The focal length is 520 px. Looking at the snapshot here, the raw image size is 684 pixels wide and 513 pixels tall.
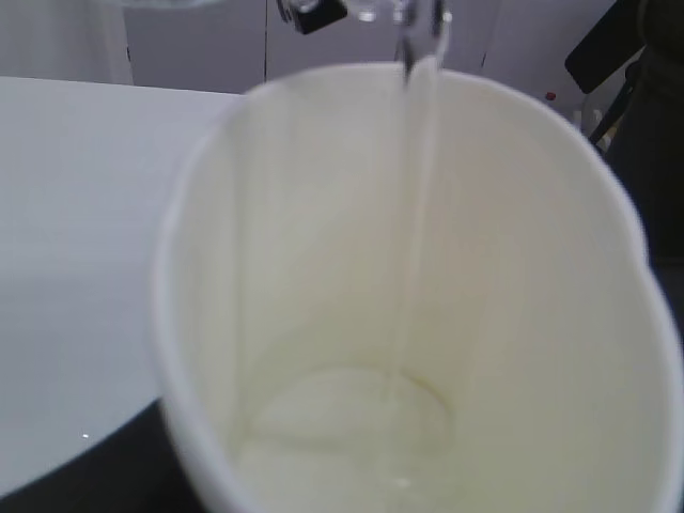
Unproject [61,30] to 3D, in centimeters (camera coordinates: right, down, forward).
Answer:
(-62.6, -46.6, 118.4)

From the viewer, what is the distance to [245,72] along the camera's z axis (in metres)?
1.57

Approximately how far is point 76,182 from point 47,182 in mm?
17

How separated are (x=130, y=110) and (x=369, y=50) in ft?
4.17

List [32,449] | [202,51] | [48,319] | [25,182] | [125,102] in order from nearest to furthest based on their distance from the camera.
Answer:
[32,449] → [48,319] → [25,182] → [125,102] → [202,51]

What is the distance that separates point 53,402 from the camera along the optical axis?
0.22 m

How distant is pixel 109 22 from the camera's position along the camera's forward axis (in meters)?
1.40

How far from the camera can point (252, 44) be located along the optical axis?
151.9 centimetres

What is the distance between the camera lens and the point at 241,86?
159.7 centimetres

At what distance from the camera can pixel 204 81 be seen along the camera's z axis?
62.07 inches

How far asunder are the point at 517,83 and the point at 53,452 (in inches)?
79.32

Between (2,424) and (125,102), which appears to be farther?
(125,102)

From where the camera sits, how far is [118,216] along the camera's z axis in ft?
1.05

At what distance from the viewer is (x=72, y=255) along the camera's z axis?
29.0cm

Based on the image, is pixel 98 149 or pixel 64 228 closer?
pixel 64 228

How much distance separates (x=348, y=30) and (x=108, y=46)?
26.09 inches

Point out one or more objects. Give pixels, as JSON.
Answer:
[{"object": "cup", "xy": [322, 268]}]

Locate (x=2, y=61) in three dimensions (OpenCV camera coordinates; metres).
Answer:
(-0.635, -0.333, 0.991)
